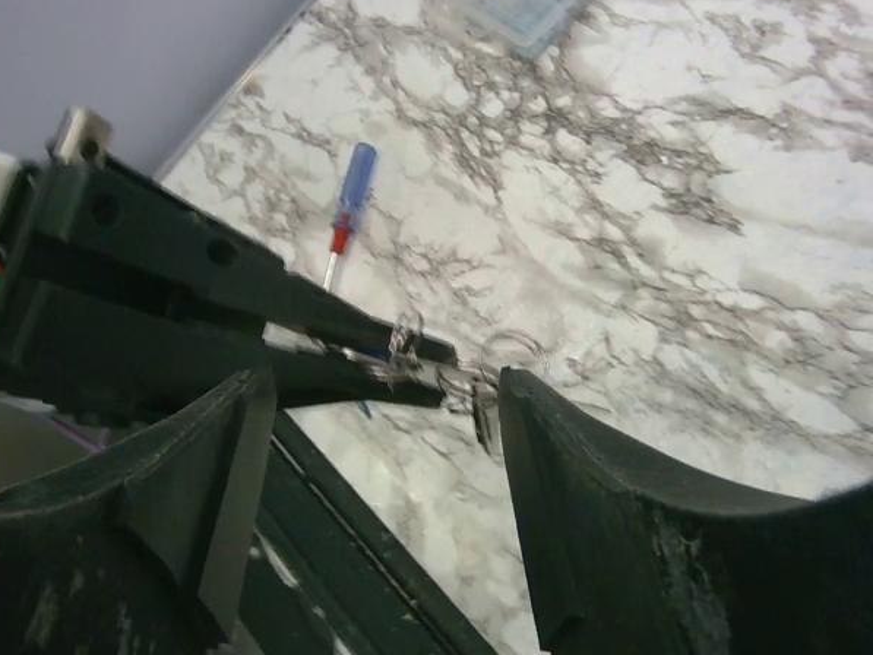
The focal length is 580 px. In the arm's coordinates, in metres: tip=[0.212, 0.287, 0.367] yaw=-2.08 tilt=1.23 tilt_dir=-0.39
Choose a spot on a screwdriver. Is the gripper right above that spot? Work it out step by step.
Screwdriver: at (350, 209)
Spot straight below the gripper: (429, 405)
Offset right in the picture ≈ -0.171 m
Offset up in the picture ≈ 0.256 m
Picture right, in the arm's axes = (cos(yaw), sin(yaw)) = (cos(-2.08), sin(-2.08)) = (-0.487, -0.873)
Picture up, in the arm's axes = (-sin(yaw), cos(yaw)) = (0.873, -0.487)
Move = offset right · picture right + offset up · picture up = -0.171 · (-0.487, -0.873) + 0.256 · (0.873, -0.487) = (0.307, 0.025) m
Goal = tip + move = (0.212, 0.287) + (0.307, 0.025) = (0.519, 0.312) m
Distance to move = √(0.307² + 0.025²) = 0.308 m
Lined up (within 0.02 m)? 0.308 ≥ 0.02, so no
